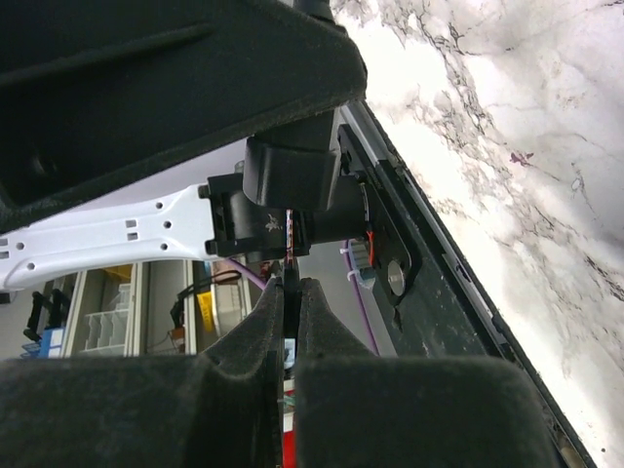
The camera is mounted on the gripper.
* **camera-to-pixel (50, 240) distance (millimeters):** 305
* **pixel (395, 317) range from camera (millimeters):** 346
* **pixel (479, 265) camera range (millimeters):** 225
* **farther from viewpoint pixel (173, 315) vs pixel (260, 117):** pixel (173, 315)
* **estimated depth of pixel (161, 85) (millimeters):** 80
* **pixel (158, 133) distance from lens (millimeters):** 81
